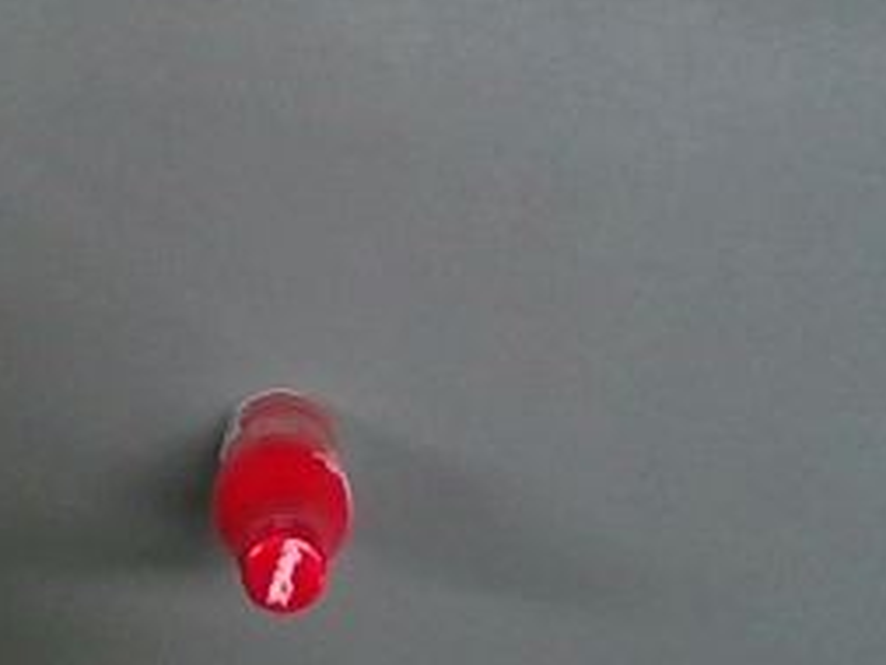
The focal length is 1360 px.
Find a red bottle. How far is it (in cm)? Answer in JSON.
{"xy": [285, 495], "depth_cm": 47.5}
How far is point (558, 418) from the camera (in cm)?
61.6
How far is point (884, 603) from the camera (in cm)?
62.7
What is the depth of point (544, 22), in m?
0.595
